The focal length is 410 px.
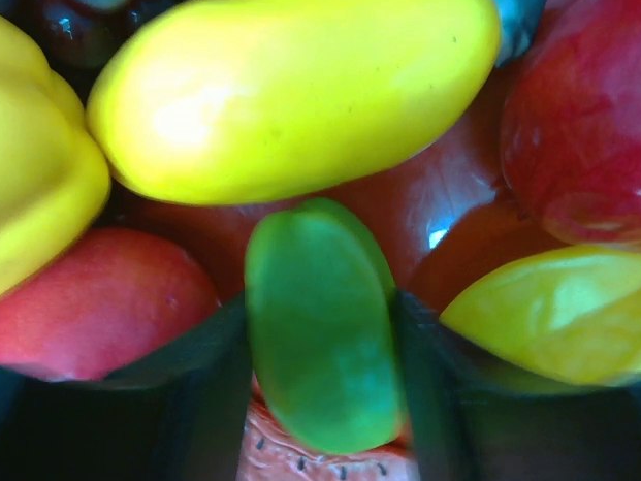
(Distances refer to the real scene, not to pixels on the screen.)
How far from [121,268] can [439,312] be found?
0.123m

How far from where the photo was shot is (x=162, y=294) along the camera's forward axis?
0.128 m

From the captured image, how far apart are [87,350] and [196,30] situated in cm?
8.8

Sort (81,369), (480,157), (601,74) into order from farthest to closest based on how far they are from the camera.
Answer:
(480,157) → (81,369) → (601,74)

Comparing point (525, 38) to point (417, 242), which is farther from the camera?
point (417, 242)

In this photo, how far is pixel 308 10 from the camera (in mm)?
89

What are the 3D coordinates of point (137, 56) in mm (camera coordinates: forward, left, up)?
(94, 42, 42)

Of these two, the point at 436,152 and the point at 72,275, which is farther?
the point at 436,152

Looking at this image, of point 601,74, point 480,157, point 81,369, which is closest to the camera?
point 601,74

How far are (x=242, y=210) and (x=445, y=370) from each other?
0.359 ft

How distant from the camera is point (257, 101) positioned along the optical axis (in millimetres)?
94

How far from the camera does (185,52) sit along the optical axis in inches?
3.60

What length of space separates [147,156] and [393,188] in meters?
0.091

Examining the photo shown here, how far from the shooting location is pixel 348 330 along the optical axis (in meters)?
0.116

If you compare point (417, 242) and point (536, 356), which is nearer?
point (536, 356)

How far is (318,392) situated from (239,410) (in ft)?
0.085

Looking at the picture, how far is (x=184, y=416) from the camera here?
0.063m

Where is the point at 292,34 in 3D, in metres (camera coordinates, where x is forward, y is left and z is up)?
(0.090, 0.006, 0.045)

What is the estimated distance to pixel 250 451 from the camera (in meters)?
0.183

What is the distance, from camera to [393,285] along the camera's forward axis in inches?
5.57

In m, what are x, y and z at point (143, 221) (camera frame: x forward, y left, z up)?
(0.165, 0.071, 0.008)

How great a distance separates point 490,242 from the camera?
160 mm

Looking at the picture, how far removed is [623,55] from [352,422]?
0.113m
